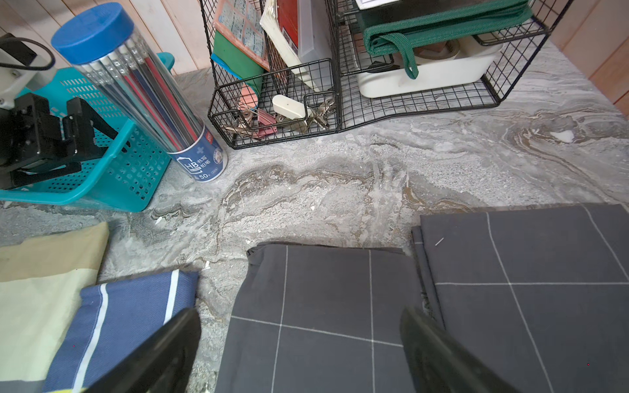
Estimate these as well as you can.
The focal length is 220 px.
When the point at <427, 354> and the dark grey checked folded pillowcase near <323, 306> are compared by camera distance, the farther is the dark grey checked folded pillowcase near <323, 306>.
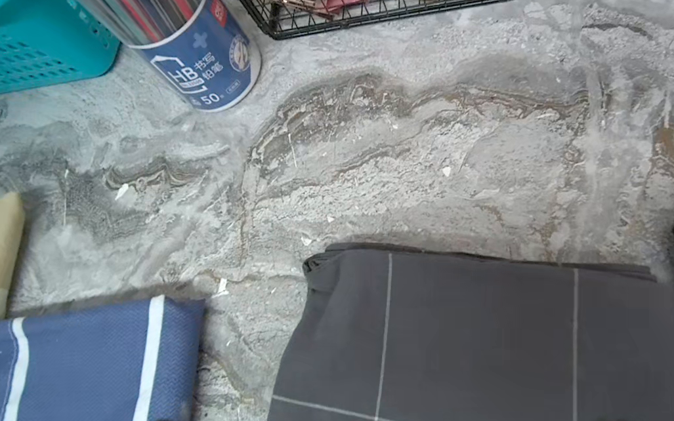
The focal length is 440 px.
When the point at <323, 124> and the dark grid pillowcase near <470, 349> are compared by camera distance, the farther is the point at <323, 124>.
